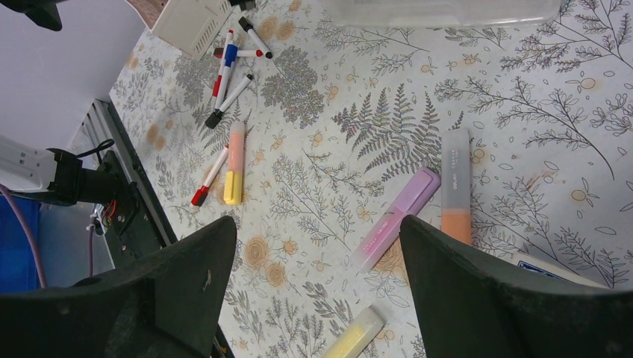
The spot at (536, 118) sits 26.7 cm from the camera.
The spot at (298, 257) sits 37.2 cm from the camera.
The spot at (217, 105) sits 49.6 cm from the camera.
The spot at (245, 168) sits 44.8 cm from the camera.
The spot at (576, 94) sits 25.5 cm from the camera.
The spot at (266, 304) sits 38.4 cm from the camera.
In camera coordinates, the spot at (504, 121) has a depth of 28.0 cm.
